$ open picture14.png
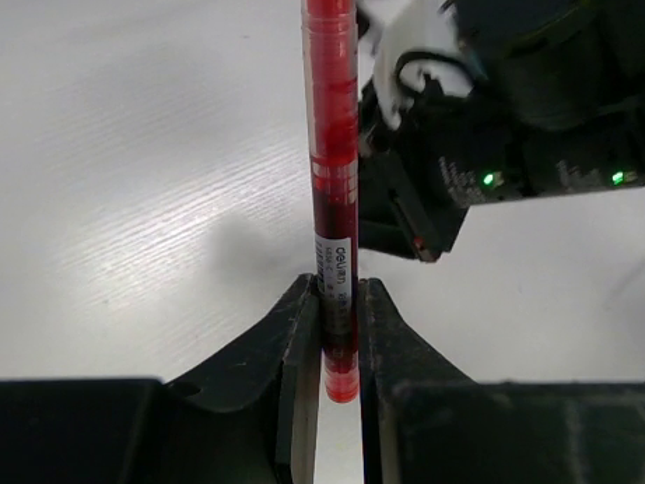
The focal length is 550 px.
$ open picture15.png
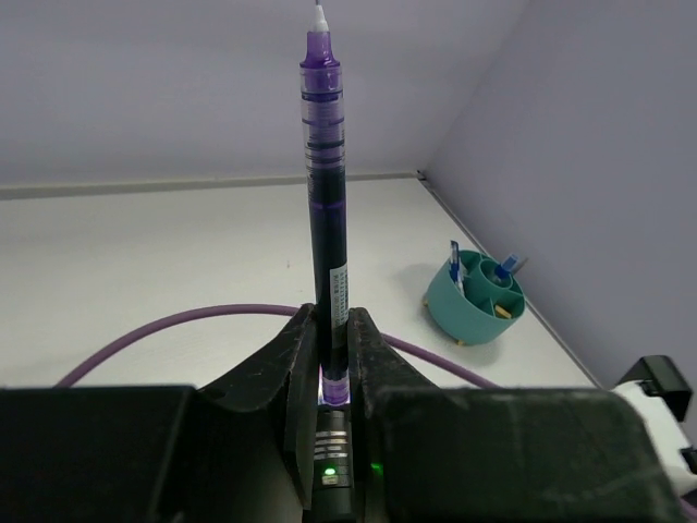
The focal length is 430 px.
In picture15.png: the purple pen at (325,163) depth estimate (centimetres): 10
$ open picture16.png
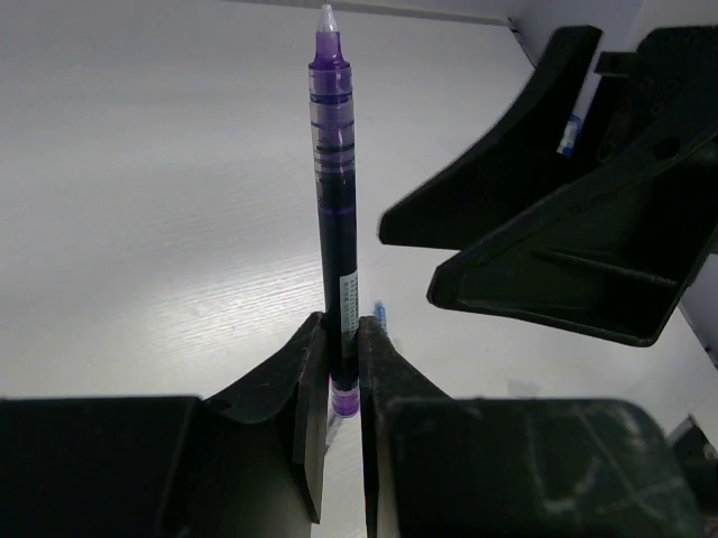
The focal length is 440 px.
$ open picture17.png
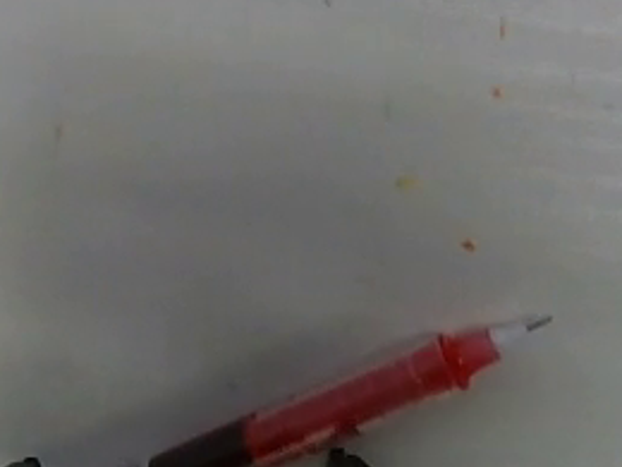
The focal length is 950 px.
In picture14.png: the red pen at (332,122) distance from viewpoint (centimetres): 11
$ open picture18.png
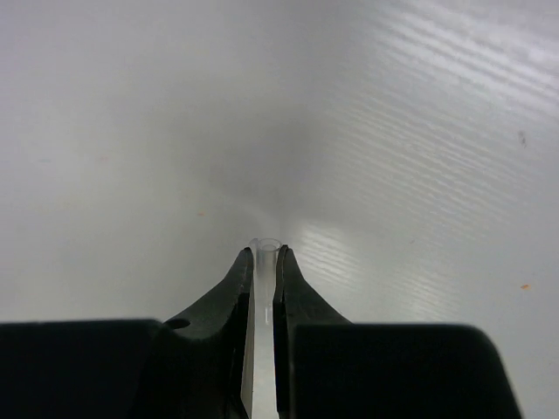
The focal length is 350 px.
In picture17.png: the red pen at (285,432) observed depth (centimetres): 15
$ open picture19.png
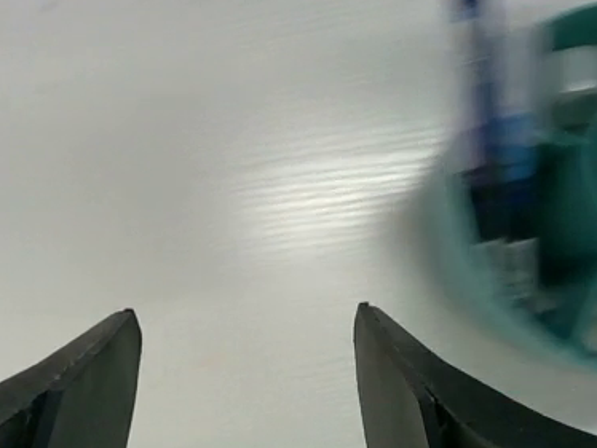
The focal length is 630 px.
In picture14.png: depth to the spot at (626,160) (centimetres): 22
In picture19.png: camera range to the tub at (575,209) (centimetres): 24
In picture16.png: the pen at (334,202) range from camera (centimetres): 11
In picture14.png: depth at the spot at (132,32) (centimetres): 43
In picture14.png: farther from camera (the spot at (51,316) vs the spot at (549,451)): spot at (51,316)
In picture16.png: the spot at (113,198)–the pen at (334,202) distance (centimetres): 34
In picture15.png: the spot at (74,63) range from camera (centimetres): 51
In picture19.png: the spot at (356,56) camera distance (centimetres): 36
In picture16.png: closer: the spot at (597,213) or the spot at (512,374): spot at (597,213)
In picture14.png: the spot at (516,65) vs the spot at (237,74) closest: spot at (516,65)
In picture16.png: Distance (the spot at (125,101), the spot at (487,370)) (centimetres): 45
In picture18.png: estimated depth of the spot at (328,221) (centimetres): 18
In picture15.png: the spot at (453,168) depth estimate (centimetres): 104
